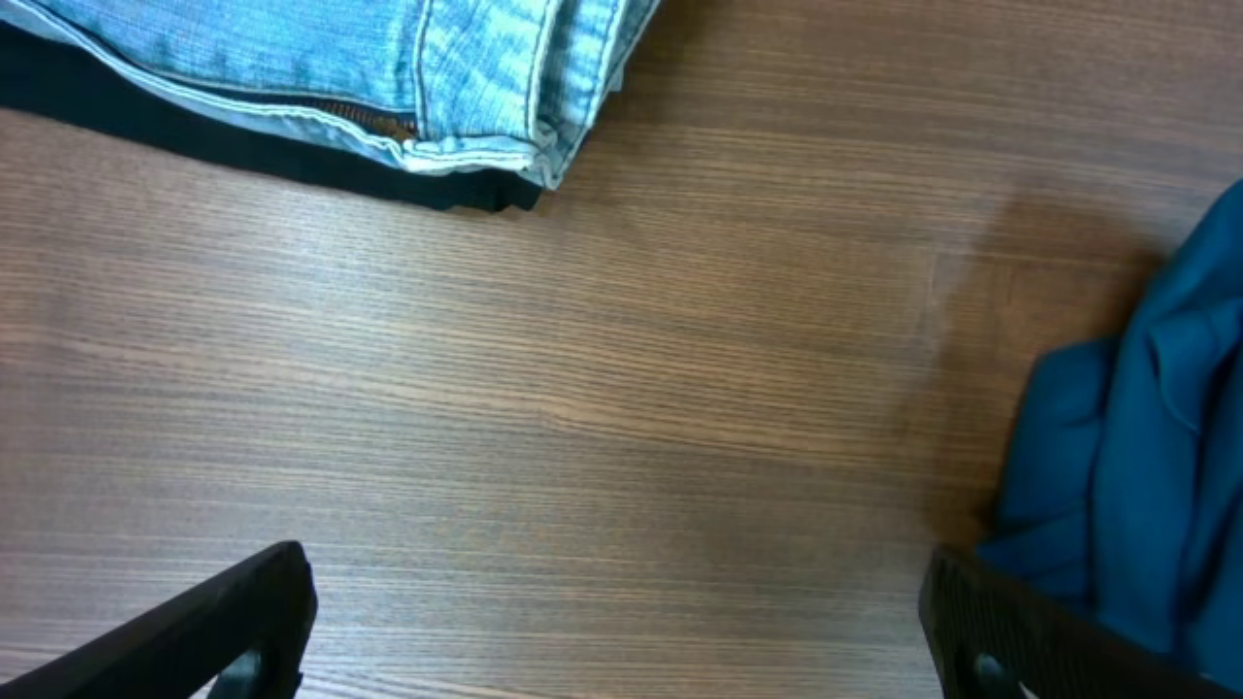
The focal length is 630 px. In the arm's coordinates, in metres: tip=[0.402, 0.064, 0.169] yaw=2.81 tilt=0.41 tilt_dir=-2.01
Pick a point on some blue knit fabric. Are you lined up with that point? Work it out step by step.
Blue knit fabric: at (1119, 517)
Where the gripper would land: (600, 409)
Error right in the picture ≈ 0.211 m
Error up in the picture ≈ -0.038 m
Picture right, in the arm's axes = (cos(yaw), sin(yaw)) = (cos(2.81), sin(2.81)) = (-0.946, 0.326)
Picture up, in the arm's axes = (-sin(yaw), cos(yaw)) = (-0.326, -0.946)
Move = error right * picture right + error up * picture up = 0.211 * (-0.946, 0.326) + (-0.038) * (-0.326, -0.946) = (-0.187, 0.105) m
Target = tip + move = (0.402, 0.064) + (-0.187, 0.105) = (0.215, 0.169) m
Length of the move = sqrt((-0.187)^2 + 0.105^2) = 0.214 m
Lined up (within 0.02 m)? 0.214 >= 0.02, so no
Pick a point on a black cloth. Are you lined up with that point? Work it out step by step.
Black cloth: at (59, 84)
Where the gripper would land: (600, 409)
Error right in the picture ≈ -0.209 m
Error up in the picture ≈ 0.127 m
Picture right, in the arm's axes = (cos(yaw), sin(yaw)) = (cos(2.81), sin(2.81)) = (-0.946, 0.326)
Picture up, in the arm's axes = (-sin(yaw), cos(yaw)) = (-0.326, -0.946)
Move = error right * picture right + error up * picture up = -0.209 * (-0.946, 0.326) + 0.127 * (-0.326, -0.946) = (0.156, -0.188) m
Target = tip + move = (0.402, 0.064) + (0.156, -0.188) = (0.558, -0.124) m
Length of the move = sqrt(0.156^2 + (-0.188)^2) = 0.244 m
Lined up (within 0.02 m)? 0.244 >= 0.02, so no
